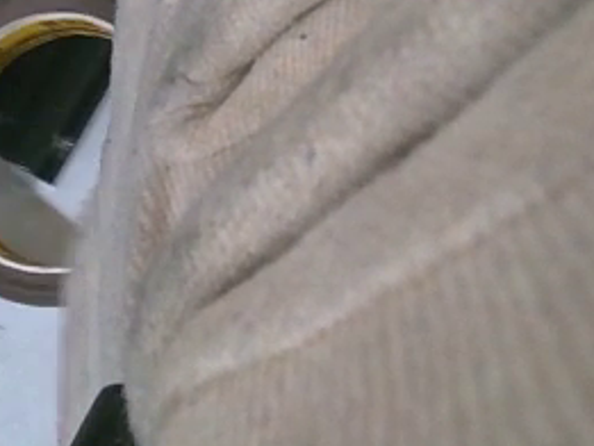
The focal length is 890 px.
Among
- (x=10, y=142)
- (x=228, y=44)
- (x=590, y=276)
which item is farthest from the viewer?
(x=10, y=142)

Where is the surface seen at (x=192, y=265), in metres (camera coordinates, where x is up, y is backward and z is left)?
(-0.004, -0.095, 0.011)

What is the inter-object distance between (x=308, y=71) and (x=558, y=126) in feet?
0.092

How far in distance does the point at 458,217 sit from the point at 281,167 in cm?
2.0

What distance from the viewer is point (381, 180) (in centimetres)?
8.6

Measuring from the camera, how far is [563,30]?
81mm

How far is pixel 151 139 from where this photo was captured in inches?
4.07

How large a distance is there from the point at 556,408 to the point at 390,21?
1.61 inches

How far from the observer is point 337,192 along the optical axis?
3.49 inches

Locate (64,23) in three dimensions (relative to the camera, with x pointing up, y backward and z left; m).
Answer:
(0.062, -0.265, 0.072)

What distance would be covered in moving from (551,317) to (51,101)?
0.779ft

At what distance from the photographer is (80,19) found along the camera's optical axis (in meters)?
0.259

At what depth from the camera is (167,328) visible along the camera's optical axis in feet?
0.315

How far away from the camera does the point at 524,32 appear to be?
0.270 ft

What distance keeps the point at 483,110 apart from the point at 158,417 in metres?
0.044

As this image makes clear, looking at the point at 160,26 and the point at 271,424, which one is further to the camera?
the point at 160,26

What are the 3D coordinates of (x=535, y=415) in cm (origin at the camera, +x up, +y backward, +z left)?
(-1.3, -6.7, -1.6)

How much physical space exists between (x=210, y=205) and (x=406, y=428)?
33mm

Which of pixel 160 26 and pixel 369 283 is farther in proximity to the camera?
pixel 160 26

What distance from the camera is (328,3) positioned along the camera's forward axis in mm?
95

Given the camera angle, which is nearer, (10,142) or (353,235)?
(353,235)

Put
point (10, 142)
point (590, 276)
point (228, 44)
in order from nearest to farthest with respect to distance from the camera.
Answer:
1. point (590, 276)
2. point (228, 44)
3. point (10, 142)

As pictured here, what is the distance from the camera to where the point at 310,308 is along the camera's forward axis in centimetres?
8.4
